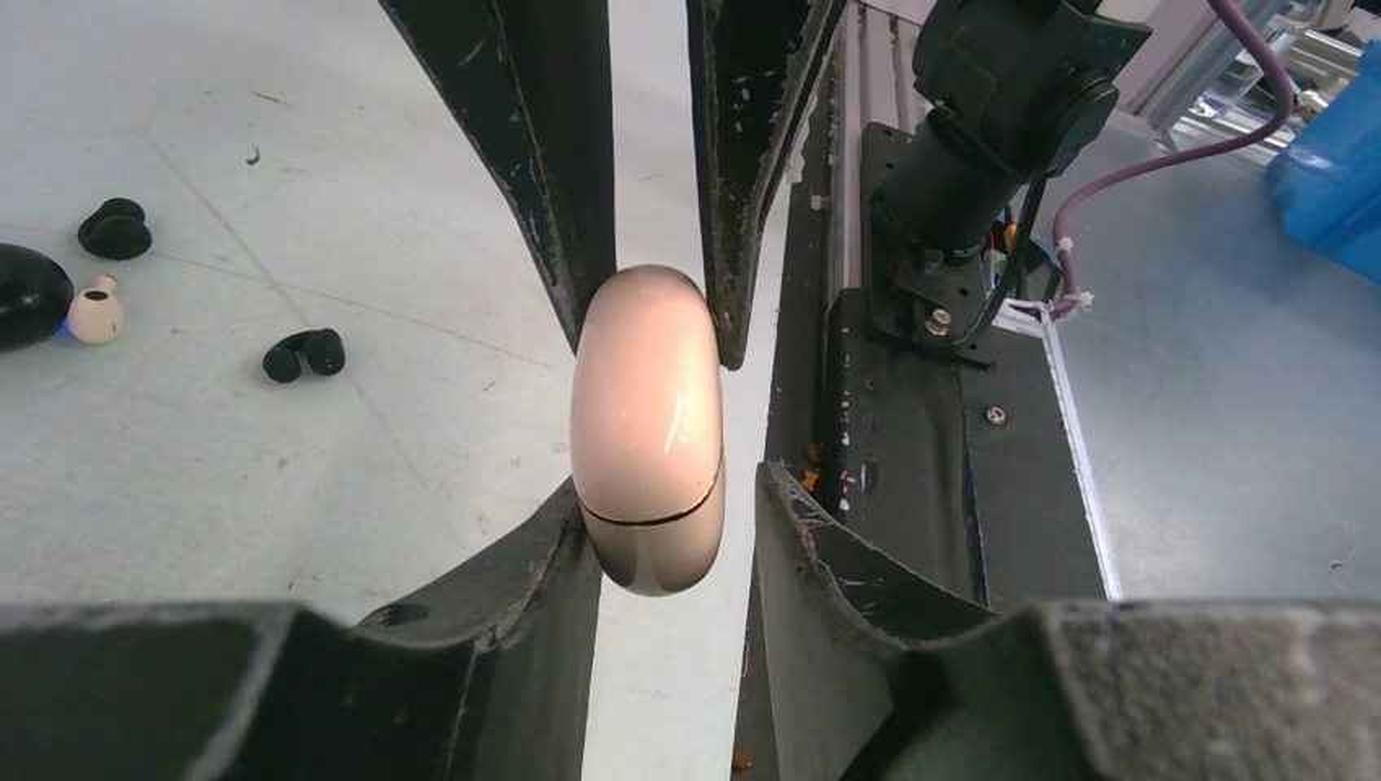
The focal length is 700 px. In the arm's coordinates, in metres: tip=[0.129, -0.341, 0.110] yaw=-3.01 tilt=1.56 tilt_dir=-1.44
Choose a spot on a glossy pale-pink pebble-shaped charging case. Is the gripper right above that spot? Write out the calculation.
Glossy pale-pink pebble-shaped charging case: pixel (645, 407)
Going straight down, the gripper lands at: (604, 641)
Gap right in the picture: about -0.017 m, ignoring height (the point only appears right of the landing spot because of the viewpoint)
Gap up in the picture: about -0.020 m, ignoring height (the point only appears above the landing spot because of the viewpoint)
Picture right, in the arm's axes = (cos(yaw), sin(yaw)) = (cos(-3.01), sin(-3.01)) = (-0.991, -0.131)
Picture up, in the arm's axes = (-sin(yaw), cos(yaw)) = (0.131, -0.991)
Move = gap right * picture right + gap up * picture up = -0.017 * (-0.991, -0.131) + (-0.020) * (0.131, -0.991) = (0.014, 0.022) m
Goal = tip + move = (0.129, -0.341) + (0.014, 0.022) = (0.143, -0.319) m
Distance to move = sqrt(0.014^2 + 0.022^2) = 0.026 m
Lined up (within 0.02 m)? 0.026 >= 0.02, so no
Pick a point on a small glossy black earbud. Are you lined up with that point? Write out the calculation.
Small glossy black earbud: pixel (310, 347)
Going straight down, the gripper lands at: (604, 641)
Gap right in the picture: about -0.115 m
Gap up in the picture: about 0.090 m
Picture right, in the arm's axes = (cos(yaw), sin(yaw)) = (cos(-3.01), sin(-3.01)) = (-0.991, -0.131)
Picture up, in the arm's axes = (-sin(yaw), cos(yaw)) = (0.131, -0.991)
Move = gap right * picture right + gap up * picture up = -0.115 * (-0.991, -0.131) + 0.090 * (0.131, -0.991) = (0.126, -0.074) m
Goal = tip + move = (0.129, -0.341) + (0.126, -0.074) = (0.255, -0.415) m
Distance to move = sqrt(0.126^2 + (-0.074)^2) = 0.146 m
Lined up (within 0.02 m)? 0.146 >= 0.02, so no
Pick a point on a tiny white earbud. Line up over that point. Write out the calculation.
Tiny white earbud: pixel (96, 309)
Going straight down, the gripper lands at: (604, 641)
Gap right in the picture: about -0.182 m
Gap up in the picture: about 0.089 m
Picture right, in the arm's axes = (cos(yaw), sin(yaw)) = (cos(-3.01), sin(-3.01)) = (-0.991, -0.131)
Picture up, in the arm's axes = (-sin(yaw), cos(yaw)) = (0.131, -0.991)
Move = gap right * picture right + gap up * picture up = -0.182 * (-0.991, -0.131) + 0.089 * (0.131, -0.991) = (0.192, -0.064) m
Goal = tip + move = (0.129, -0.341) + (0.192, -0.064) = (0.321, -0.405) m
Distance to move = sqrt(0.192^2 + (-0.064)^2) = 0.202 m
Lined up to begin with (within 0.02 m)? 0.202 >= 0.02, so no
